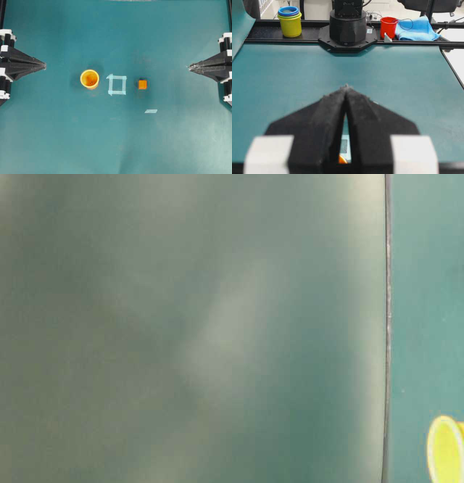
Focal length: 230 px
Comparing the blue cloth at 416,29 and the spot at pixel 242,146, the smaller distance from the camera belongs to the spot at pixel 242,146.
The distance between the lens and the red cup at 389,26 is 82.5 cm.
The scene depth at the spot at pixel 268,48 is 81.7 cm.
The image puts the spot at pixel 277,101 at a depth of 56.8 cm.
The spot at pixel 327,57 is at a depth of 76.2 cm.
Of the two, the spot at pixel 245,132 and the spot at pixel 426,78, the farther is the spot at pixel 426,78.
